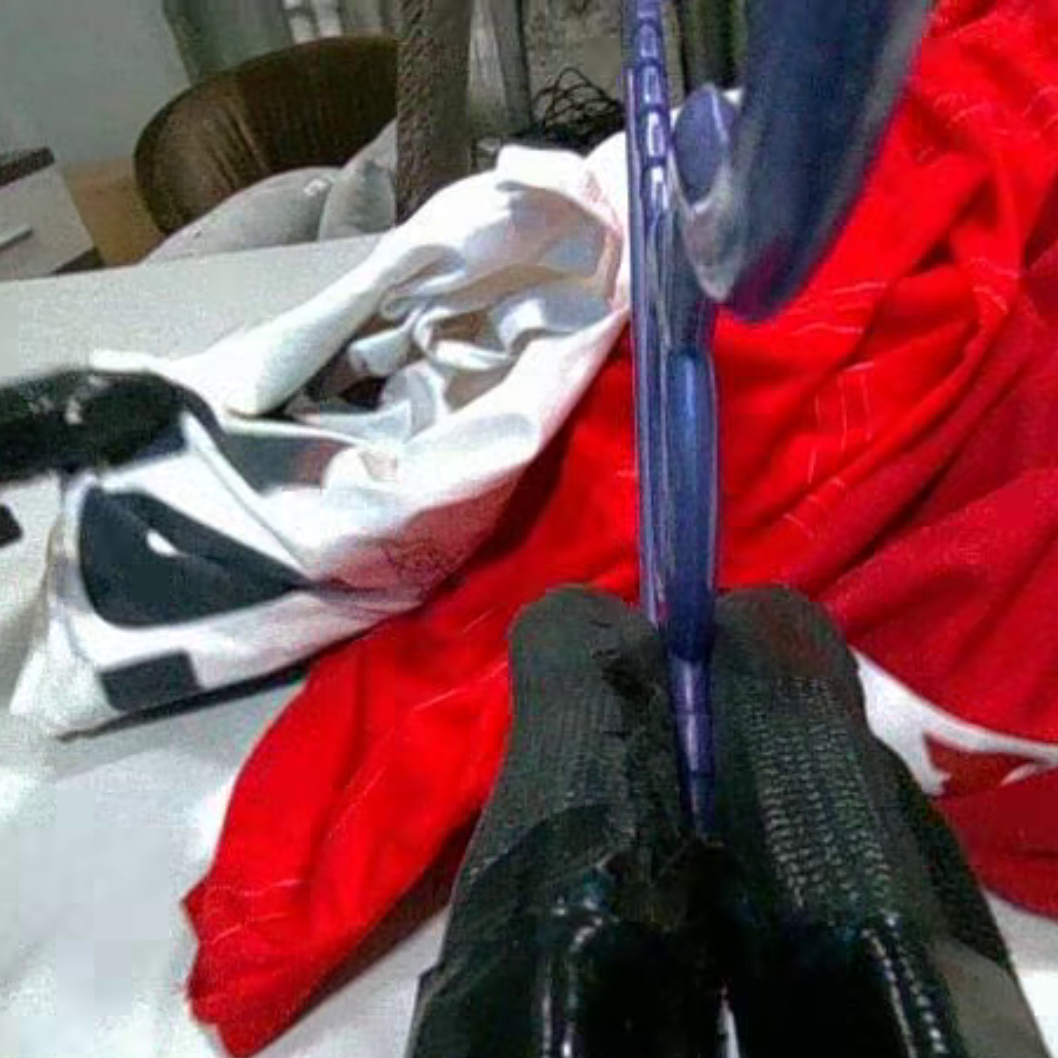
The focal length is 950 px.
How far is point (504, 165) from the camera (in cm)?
26.7
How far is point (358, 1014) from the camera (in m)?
0.22
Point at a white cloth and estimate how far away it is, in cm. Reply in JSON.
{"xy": [262, 539], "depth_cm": 28.8}
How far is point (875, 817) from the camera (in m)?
0.06
